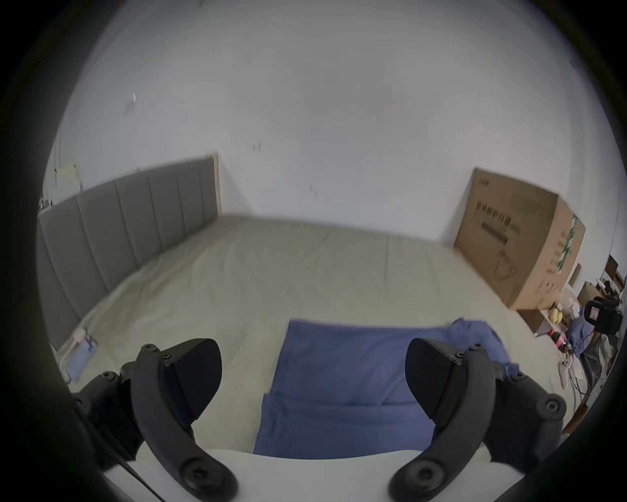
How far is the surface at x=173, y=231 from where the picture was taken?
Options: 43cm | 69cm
69cm
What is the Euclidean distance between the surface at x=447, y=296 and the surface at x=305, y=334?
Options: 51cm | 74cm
51cm
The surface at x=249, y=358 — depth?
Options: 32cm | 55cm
32cm
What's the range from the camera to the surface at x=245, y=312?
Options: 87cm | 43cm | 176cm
43cm
